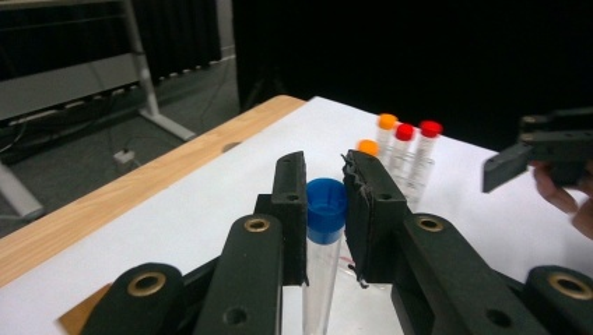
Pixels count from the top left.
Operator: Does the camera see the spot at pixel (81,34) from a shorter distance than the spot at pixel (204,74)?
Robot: Yes.
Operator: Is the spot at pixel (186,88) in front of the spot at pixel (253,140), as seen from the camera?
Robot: No.
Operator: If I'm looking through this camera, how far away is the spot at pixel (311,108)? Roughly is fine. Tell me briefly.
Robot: Somewhere near 2 feet.
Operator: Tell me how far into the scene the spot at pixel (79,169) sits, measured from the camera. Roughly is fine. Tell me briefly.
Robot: I'd say 5 feet.
